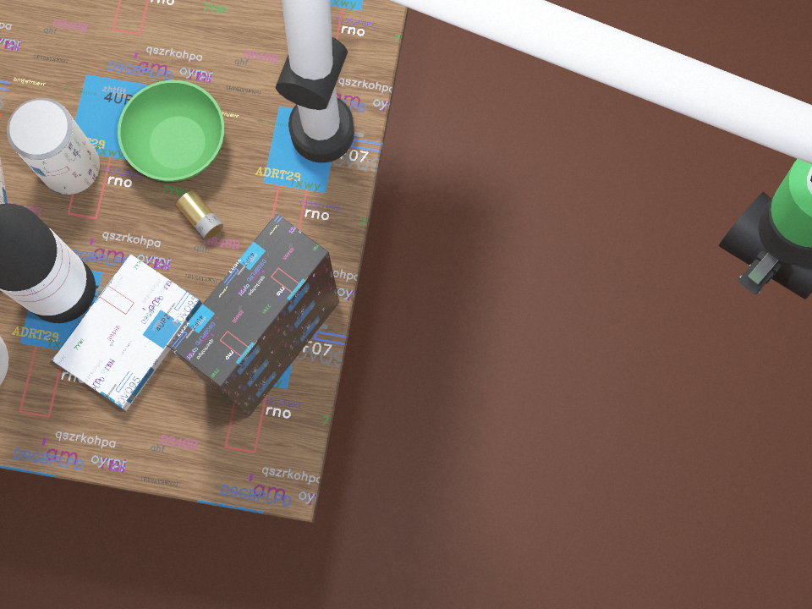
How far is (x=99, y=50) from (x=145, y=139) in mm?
124

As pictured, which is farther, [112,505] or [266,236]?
[112,505]

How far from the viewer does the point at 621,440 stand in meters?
1.938

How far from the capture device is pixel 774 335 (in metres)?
1.978

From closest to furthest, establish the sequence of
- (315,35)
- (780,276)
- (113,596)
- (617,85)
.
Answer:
1. (617,85)
2. (315,35)
3. (780,276)
4. (113,596)

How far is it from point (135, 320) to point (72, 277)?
8.9 cm

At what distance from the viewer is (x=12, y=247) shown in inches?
42.00

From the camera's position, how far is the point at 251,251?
1.078 meters

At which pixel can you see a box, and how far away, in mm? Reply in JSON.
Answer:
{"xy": [260, 315], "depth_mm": 1065}

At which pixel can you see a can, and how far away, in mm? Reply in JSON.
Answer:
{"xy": [53, 145], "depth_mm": 1192}

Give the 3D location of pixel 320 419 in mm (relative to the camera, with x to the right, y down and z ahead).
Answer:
(-91, 121, 1256)

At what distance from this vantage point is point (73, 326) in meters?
1.276

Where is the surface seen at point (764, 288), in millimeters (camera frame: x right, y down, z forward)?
(600, -26, 1995)

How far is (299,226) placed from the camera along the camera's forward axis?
4.272 ft

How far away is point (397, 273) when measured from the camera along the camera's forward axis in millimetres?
1996

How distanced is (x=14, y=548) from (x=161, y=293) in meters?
0.831

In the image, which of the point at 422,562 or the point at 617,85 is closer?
the point at 617,85

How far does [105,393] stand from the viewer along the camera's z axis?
1.238m

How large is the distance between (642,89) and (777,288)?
118.1 cm
